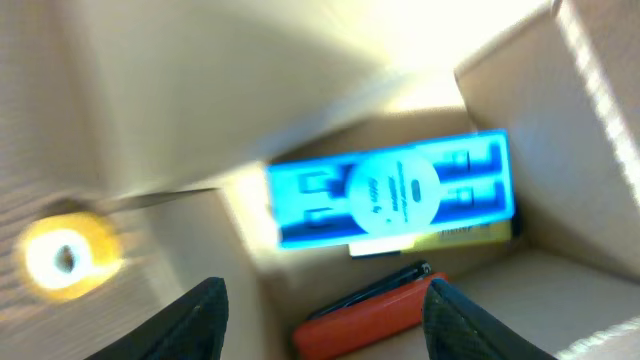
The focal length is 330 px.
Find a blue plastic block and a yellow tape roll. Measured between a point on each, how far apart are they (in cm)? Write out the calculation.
Blue plastic block: at (425, 186), depth: about 18.6 cm
Yellow tape roll: at (70, 250), depth: about 21.1 cm
Difference across the image: about 22.9 cm
Depth difference = 21.1 - 18.6 = 2.5 cm
Total distance = sqrt(difference across the image^2 + depth difference^2) = sqrt(22.9^2 + 2.5^2) = 23.0 cm
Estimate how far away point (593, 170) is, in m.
0.143
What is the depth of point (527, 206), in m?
0.204
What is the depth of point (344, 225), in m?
0.196
